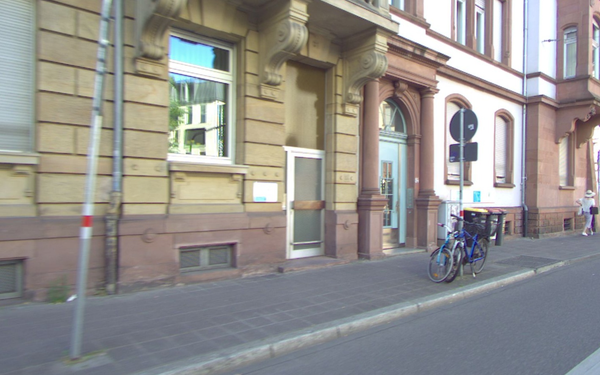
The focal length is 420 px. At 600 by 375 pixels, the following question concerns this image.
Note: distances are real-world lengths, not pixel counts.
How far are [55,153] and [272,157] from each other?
11.2 ft

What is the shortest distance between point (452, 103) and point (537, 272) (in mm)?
5625

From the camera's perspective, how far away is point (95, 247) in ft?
18.9

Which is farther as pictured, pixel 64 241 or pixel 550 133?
pixel 550 133

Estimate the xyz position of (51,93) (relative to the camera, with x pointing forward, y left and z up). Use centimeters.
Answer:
(546, 321, 117)

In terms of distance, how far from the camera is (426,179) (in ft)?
34.9

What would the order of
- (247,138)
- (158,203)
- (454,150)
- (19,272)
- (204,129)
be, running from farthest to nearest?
(204,129) > (454,150) > (247,138) > (158,203) > (19,272)

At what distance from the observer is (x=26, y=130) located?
5.50 meters

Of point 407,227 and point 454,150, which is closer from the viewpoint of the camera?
point 454,150

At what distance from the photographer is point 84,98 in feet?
18.7

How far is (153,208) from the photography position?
619cm

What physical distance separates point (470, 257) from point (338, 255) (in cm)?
249

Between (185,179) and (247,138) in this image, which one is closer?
(185,179)

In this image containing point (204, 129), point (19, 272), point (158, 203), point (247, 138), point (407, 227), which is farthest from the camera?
point (407, 227)

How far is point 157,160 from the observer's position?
6.20 m

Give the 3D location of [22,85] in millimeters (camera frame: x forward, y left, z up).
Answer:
(5484, 3605, 1270)

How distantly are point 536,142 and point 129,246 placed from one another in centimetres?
1411

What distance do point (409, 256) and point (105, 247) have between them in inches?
243

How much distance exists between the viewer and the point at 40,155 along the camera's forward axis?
5371mm

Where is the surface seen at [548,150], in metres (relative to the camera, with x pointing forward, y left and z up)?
(15.12, -8.91, 1.28)

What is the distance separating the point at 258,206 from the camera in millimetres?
7383

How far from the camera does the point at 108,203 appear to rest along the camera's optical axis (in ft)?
19.1

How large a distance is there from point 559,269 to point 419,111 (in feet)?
15.3
